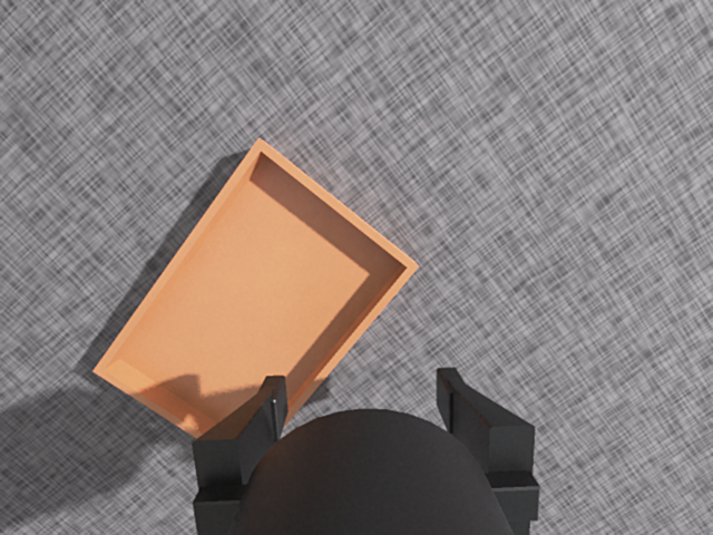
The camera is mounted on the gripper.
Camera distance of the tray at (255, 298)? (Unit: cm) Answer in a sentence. The tray at (255, 298) lies at roughly 17.4 cm from the camera.
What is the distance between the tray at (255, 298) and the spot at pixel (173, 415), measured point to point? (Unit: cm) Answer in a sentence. The vector from the tray at (255, 298) to the spot at pixel (173, 415) has a length of 6.8 cm.
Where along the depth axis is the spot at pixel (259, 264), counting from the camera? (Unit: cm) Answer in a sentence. Looking through the camera, the spot at pixel (259, 264) is about 17.1 cm away.
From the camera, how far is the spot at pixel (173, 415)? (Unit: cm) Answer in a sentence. In camera coordinates, the spot at pixel (173, 415) has a depth of 17.2 cm.
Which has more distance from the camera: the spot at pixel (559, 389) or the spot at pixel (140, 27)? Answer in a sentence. Of the two, the spot at pixel (140, 27) and the spot at pixel (559, 389), the farther is the spot at pixel (559, 389).
